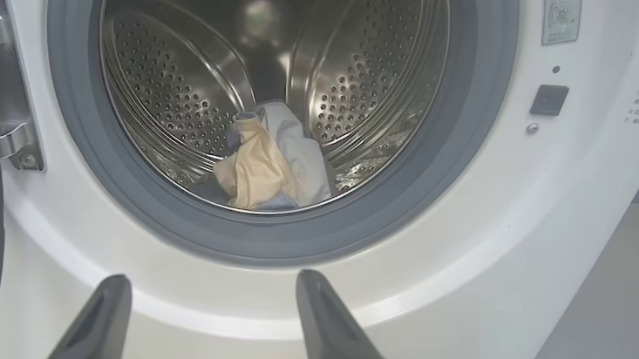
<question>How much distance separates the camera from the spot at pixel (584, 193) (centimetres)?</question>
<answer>About 35.7 cm.</answer>
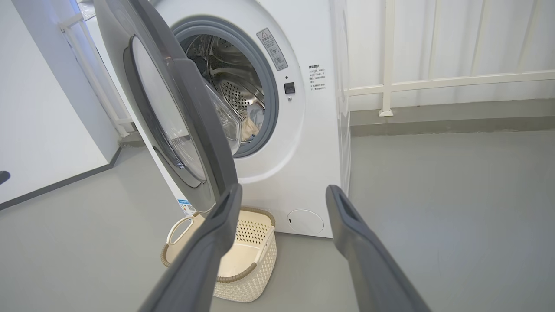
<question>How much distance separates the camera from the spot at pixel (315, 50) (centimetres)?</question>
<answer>About 36.7 cm.</answer>
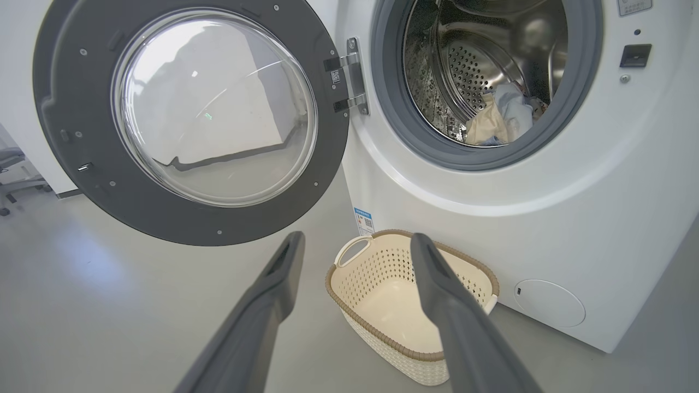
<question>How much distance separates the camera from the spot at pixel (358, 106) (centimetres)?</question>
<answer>About 52.5 cm.</answer>
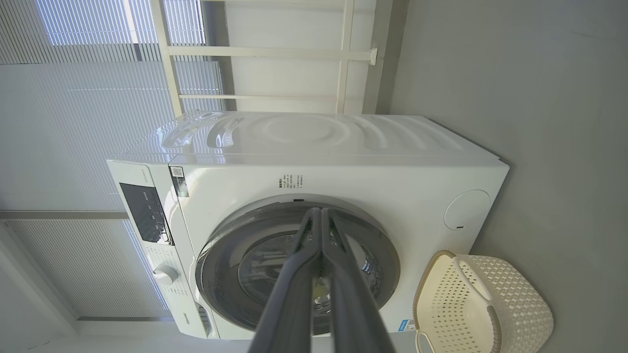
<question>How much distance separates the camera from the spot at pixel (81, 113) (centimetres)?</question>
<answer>About 113.4 cm.</answer>
